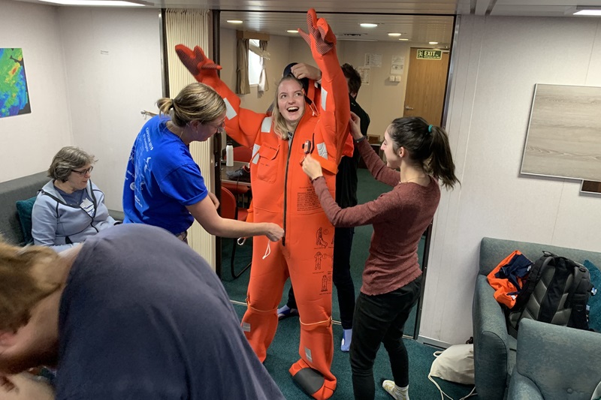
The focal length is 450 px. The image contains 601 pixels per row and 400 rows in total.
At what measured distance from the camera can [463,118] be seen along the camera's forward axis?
8.21 ft

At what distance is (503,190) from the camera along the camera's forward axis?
8.38ft

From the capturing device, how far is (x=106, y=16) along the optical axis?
2990 millimetres

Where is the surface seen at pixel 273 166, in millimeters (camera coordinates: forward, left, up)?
(2195, 135, 166)

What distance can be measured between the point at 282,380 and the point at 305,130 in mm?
1410

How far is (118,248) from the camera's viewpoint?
0.64m

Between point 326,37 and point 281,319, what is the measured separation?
1.94 m

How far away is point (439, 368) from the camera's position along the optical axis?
8.52ft

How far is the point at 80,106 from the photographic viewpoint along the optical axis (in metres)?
3.25

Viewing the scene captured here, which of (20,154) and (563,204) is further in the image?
(20,154)

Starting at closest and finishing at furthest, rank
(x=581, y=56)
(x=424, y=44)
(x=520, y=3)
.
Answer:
1. (x=520, y=3)
2. (x=581, y=56)
3. (x=424, y=44)

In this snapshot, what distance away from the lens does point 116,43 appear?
303 cm

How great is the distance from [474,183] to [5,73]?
9.59ft

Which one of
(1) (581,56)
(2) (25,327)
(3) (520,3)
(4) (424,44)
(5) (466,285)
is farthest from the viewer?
(4) (424,44)

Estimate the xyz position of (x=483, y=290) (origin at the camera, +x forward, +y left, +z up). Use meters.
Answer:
(2.44, -1.00, -0.49)

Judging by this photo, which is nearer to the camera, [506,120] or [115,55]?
[506,120]

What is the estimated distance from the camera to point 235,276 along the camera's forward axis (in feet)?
11.8

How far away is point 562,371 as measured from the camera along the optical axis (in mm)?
1772

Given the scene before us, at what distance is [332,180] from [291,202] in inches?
9.1

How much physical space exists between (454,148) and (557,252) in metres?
0.80

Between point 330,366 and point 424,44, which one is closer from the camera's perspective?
point 330,366

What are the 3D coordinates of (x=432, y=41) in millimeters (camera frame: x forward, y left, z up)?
(5699, -1680, 2020)

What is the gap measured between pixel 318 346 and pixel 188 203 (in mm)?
1098
